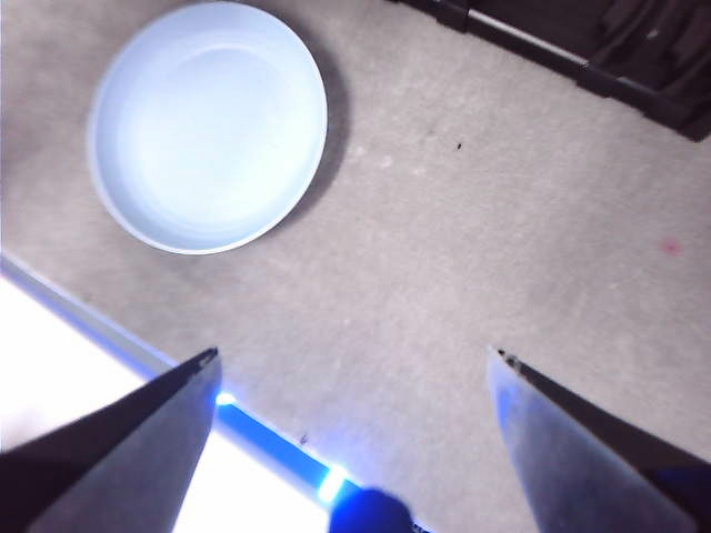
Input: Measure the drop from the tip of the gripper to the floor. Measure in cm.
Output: 23.5
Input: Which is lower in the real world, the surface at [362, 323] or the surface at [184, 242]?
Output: surface at [362, 323]
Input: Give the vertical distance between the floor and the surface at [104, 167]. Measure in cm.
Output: 2.5
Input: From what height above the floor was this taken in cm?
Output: 36.8
